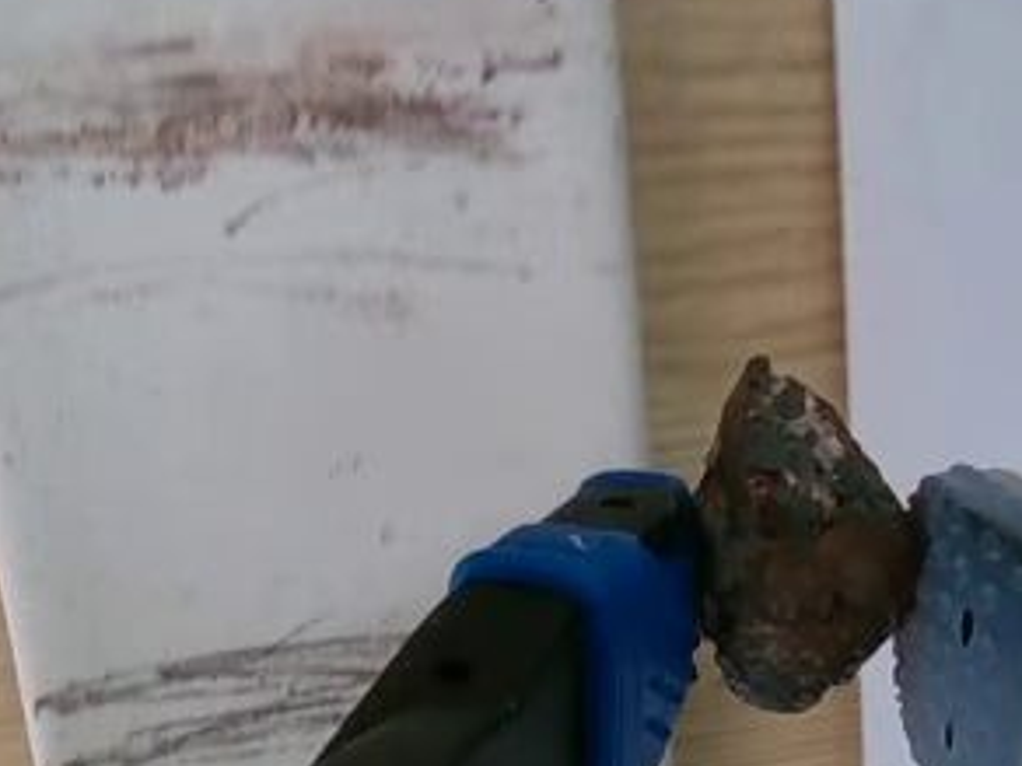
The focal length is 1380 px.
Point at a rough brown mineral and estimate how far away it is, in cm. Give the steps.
Location: (796, 550)
Opposite edges: (711, 448), (862, 662)
Apparent size = sqrt((862 - 711)^2 + (662 - 448)^2) = 262 px
Real size: about 2.5 cm
Depth = focal length * real size / apparent size = 1380 * 2.5 / 262 = 13.2 cm
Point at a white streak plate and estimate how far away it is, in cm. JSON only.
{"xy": [264, 369], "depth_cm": 11.9}
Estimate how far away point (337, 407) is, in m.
0.12
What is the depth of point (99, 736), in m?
0.12
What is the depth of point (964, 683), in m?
0.13
